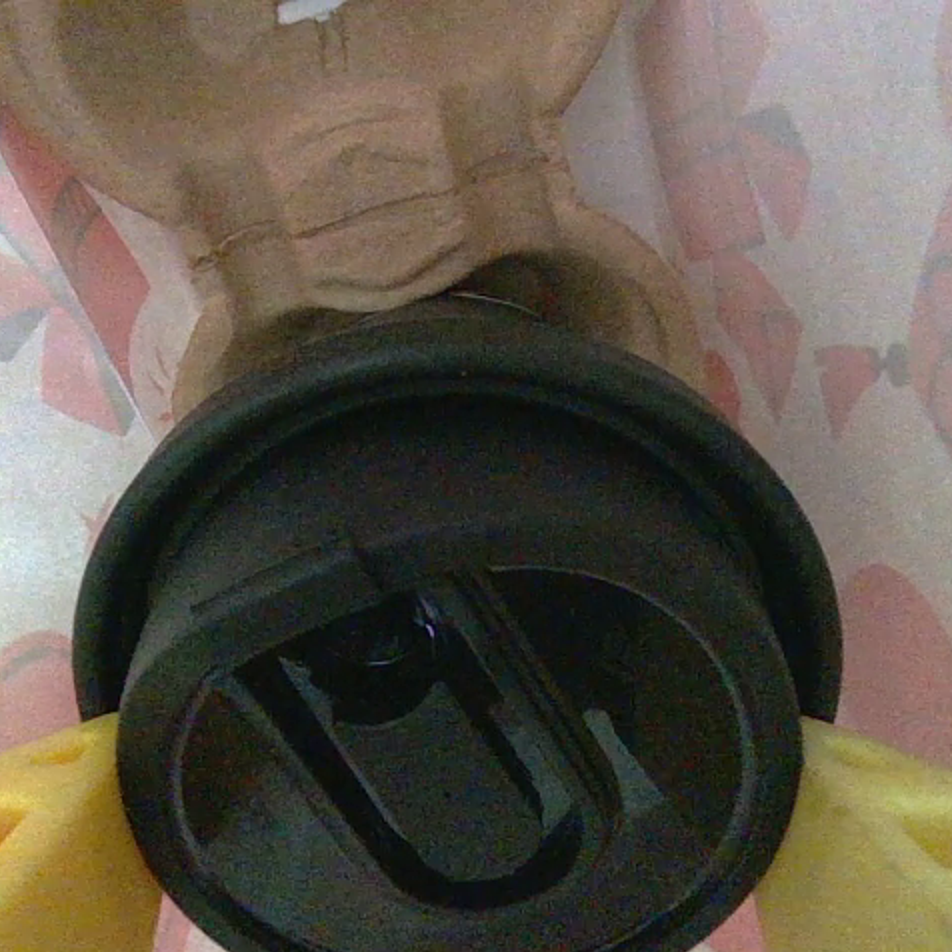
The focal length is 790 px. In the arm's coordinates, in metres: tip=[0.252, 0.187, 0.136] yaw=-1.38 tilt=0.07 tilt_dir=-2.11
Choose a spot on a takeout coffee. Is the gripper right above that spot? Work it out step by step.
Takeout coffee: at (455, 661)
Going straight down, the gripper lands at: (461, 761)
Error right in the picture ≈ -0.002 m
Error up in the picture ≈ 0.023 m
Picture right, in the arm's axes = (cos(yaw), sin(yaw)) = (cos(-1.38), sin(-1.38)) = (0.190, -0.982)
Picture up, in the arm's axes = (-sin(yaw), cos(yaw)) = (0.982, 0.190)
Move = error right × picture right + error up × picture up = -0.002 × (0.190, -0.982) + 0.023 × (0.982, 0.190) = (0.022, 0.006) m
Goal = tip + move = (0.252, 0.187) + (0.022, 0.006) = (0.274, 0.193) m
Length of the move = √(0.022² + 0.006²) = 0.023 m
Lined up (within 0.02 m)? 0.023 ≥ 0.02, so no
